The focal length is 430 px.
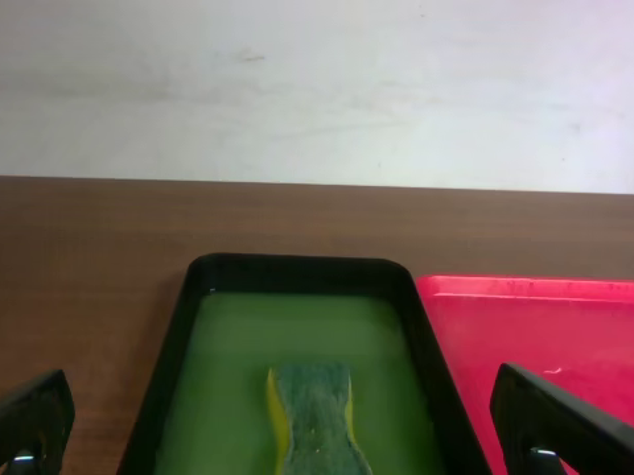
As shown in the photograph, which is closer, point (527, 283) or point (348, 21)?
point (527, 283)

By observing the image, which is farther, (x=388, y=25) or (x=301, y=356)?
(x=388, y=25)

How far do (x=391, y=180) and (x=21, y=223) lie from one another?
1.592ft

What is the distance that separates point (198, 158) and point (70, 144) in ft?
0.591

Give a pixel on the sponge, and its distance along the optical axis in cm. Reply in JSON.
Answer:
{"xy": [311, 409], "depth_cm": 25.5}

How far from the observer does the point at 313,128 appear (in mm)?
594

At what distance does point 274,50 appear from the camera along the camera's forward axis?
1.779 ft

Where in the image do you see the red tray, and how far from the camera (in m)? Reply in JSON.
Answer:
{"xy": [576, 329], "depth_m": 0.387}

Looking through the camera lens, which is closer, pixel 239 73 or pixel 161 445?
pixel 161 445

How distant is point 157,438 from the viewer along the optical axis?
244 mm

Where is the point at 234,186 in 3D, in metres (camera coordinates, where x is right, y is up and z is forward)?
(-0.117, 0.072, 0.601)

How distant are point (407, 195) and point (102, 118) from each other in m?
0.434

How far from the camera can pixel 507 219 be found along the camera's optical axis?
1.873 ft

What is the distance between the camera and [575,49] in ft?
1.862

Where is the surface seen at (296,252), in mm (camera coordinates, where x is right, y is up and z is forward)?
(-23, -16, 463)

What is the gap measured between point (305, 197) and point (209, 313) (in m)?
0.266

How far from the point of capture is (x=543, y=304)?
41.3cm

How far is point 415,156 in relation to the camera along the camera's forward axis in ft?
2.046

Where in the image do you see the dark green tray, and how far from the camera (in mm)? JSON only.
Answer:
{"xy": [218, 345], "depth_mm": 329}

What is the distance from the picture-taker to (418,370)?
12.74 inches
